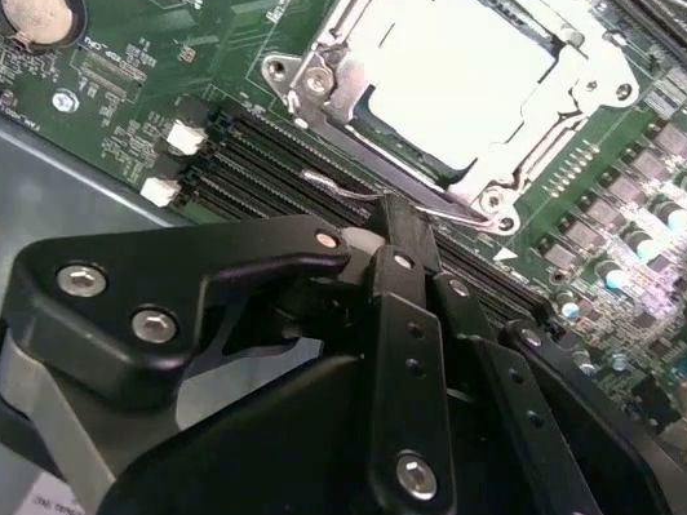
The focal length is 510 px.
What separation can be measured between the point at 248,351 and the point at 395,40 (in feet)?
0.328

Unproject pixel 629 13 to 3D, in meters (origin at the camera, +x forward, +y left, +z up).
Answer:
(0.147, -0.085, 0.073)

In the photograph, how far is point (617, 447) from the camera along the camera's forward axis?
9.2cm

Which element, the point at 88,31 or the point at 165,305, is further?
the point at 88,31

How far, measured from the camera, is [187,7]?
15.4 cm

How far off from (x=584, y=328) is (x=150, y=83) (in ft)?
0.611

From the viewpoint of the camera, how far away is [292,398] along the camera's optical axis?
7.5cm

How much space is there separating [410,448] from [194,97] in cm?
12.3

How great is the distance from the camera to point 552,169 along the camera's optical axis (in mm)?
173

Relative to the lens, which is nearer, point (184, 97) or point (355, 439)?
point (355, 439)

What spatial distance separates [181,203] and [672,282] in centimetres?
18.5

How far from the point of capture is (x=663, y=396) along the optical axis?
0.206 meters

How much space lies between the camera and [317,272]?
0.353 ft

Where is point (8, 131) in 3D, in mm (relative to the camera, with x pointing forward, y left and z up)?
(171, 110, 42)

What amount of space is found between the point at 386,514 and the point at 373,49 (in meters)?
0.130

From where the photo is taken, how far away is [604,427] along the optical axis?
0.312 ft

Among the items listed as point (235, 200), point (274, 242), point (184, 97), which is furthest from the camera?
point (235, 200)

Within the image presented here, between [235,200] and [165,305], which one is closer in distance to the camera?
[165,305]

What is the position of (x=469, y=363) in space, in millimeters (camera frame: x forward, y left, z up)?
(99, -24, -21)

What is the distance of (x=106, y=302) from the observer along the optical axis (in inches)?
2.81

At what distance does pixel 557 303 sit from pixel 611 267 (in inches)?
0.95

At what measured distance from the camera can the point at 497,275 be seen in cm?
19.2

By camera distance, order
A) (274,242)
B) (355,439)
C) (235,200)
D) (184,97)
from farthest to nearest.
(235,200) > (184,97) > (274,242) > (355,439)
